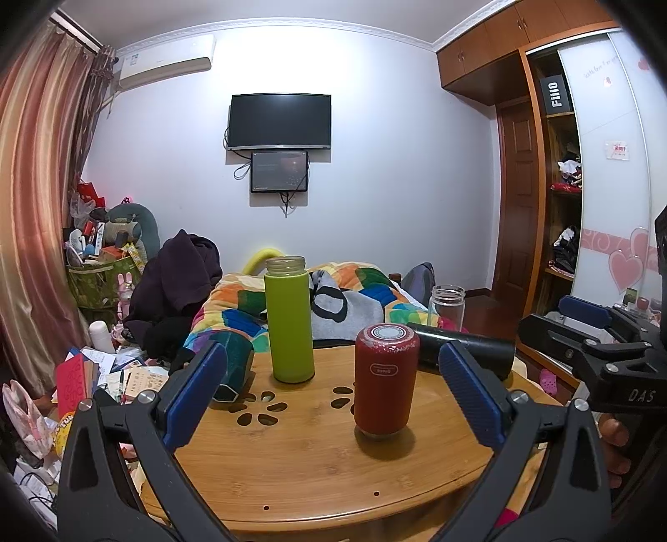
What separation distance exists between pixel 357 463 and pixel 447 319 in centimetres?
29.1

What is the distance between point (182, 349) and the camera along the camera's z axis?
0.594 m

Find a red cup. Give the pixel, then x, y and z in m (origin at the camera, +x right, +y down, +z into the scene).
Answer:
(386, 377), at (0.046, 0.096, 0.208)

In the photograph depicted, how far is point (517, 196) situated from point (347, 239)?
171.5cm

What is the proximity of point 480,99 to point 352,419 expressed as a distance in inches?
114.27

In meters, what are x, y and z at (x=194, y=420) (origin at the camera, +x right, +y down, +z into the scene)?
(-0.051, 0.055, 0.071)

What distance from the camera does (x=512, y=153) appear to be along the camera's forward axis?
73.36 inches

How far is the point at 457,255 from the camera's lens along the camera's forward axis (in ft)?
7.394

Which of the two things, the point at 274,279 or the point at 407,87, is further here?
the point at 407,87

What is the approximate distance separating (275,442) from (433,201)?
2199mm

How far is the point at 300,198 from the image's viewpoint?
5.974ft

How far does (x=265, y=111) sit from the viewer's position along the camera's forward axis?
154.2 cm

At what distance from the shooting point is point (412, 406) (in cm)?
28.8

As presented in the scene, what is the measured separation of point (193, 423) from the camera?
0.070m

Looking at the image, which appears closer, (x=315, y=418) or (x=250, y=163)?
(x=315, y=418)

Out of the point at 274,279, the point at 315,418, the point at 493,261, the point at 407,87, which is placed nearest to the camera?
the point at 315,418

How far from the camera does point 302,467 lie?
0.198 meters

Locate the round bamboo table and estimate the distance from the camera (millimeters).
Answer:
(317,467), 200 millimeters

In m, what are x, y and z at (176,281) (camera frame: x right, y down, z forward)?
(-0.614, 0.049, 0.861)

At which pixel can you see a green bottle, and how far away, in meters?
[290,321], 0.338 meters
